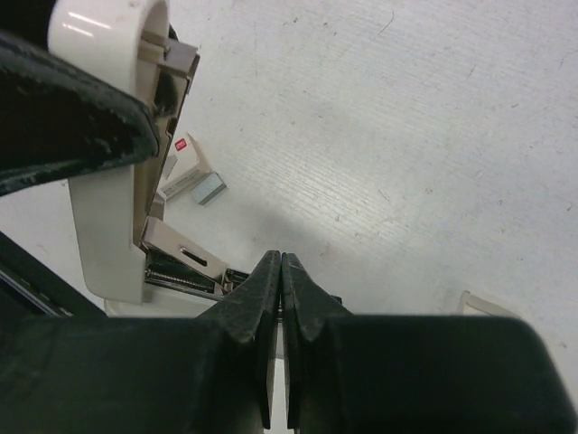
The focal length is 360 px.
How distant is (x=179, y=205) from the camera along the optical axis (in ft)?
0.884

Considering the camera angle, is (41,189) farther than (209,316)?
Yes

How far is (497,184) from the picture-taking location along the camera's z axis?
0.730 ft

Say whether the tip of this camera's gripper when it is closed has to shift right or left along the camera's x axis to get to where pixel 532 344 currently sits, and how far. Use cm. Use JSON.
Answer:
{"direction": "right", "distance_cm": 2.6}

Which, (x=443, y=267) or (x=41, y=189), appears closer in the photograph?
(x=443, y=267)

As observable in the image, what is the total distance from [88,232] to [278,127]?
181 millimetres

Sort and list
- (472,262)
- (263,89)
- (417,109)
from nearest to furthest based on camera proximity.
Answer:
(472,262) → (417,109) → (263,89)

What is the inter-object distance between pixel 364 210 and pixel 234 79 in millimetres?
143

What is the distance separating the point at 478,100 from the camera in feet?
0.762

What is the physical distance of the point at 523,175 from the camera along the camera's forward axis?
0.220 metres

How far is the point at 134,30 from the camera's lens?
2.50 inches

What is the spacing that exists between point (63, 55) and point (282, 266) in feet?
0.292

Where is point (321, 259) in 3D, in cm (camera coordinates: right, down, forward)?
(2.3, 3.0, 24.0)

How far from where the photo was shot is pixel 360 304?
23.0 centimetres

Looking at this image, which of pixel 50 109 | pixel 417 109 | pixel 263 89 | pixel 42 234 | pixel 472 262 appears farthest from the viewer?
pixel 42 234

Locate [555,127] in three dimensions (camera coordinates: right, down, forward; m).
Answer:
(0.168, -0.055, 0.220)

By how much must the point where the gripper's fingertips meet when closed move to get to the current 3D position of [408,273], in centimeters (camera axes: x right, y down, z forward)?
(8.1, 1.8, 7.7)

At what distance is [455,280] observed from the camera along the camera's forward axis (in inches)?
8.66

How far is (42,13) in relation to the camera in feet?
0.273

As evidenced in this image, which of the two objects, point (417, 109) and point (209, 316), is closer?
point (209, 316)

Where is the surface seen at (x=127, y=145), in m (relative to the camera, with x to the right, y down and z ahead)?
(-0.032, -0.014, 0.071)

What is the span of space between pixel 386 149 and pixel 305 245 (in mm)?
85

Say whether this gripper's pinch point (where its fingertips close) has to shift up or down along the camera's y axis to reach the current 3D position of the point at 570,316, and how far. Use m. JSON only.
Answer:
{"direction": "down", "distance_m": 0.040}

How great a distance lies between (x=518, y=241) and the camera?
215 mm

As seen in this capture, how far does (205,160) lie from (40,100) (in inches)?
8.23

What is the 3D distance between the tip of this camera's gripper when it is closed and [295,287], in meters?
0.048

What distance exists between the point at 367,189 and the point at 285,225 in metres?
0.061
